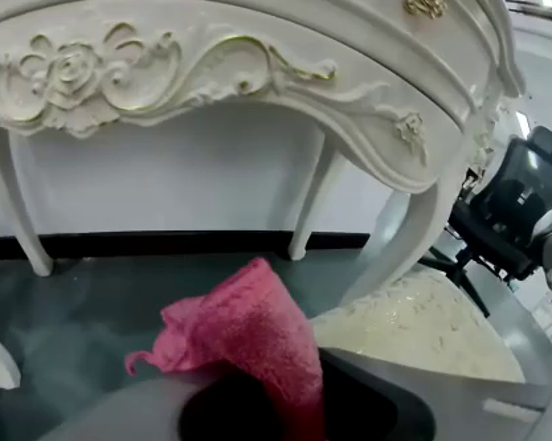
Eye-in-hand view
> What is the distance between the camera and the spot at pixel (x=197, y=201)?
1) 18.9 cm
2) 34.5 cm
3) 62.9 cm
3)
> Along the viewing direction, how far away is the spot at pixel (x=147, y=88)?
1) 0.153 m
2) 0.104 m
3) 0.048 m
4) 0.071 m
2)
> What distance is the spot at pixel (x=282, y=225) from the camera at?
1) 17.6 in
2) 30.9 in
2)
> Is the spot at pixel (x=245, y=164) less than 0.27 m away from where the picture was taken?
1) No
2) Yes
1)
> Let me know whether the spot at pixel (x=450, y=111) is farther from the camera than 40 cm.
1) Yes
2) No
2)
